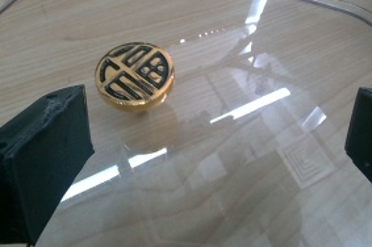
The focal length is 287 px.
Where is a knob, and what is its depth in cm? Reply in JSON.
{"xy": [134, 75], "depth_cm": 11.9}
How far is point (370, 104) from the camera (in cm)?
8.4
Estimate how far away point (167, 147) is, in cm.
13.6
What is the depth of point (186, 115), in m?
0.146
